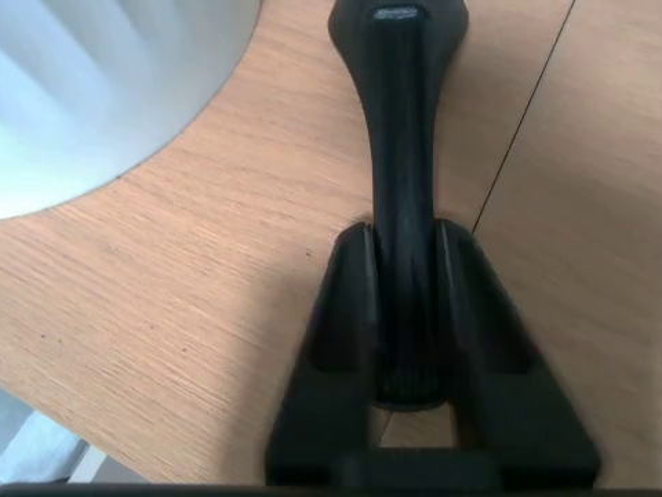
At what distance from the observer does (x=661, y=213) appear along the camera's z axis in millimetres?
117

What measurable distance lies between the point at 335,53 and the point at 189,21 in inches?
1.94

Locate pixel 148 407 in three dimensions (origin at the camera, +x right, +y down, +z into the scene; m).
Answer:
(-0.053, 0.046, 0.135)

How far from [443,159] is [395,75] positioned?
3.0cm

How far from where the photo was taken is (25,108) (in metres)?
0.140

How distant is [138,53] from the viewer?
0.148 meters

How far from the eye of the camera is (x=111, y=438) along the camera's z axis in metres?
0.135

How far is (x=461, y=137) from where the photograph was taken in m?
0.138

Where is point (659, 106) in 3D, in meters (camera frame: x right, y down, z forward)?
(0.100, -0.043, 0.128)

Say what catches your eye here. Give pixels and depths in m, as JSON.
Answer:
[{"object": "holder", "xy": [69, 97], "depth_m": 0.145}]

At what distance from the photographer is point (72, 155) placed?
157mm

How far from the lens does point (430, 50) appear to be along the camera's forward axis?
0.458 feet

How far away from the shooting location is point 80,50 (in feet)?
0.452

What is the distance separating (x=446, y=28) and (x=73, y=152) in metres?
0.129

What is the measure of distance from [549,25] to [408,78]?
53mm
